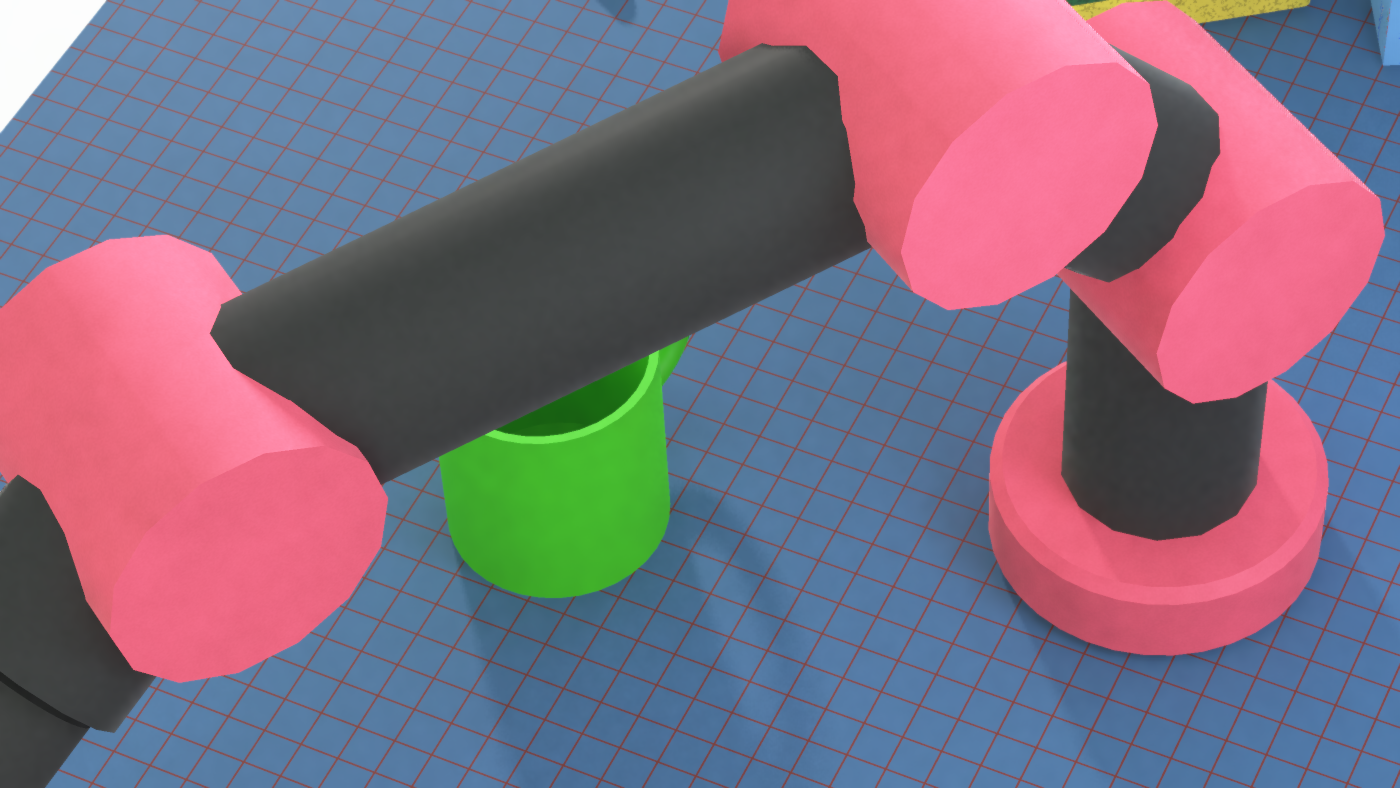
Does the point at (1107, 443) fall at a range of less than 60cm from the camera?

no

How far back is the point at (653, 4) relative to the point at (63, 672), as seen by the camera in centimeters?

43cm

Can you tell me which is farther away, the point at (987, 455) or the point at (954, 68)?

the point at (987, 455)

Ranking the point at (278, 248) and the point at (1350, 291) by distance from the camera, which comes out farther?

the point at (278, 248)

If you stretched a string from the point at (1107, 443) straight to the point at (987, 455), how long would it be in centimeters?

10cm

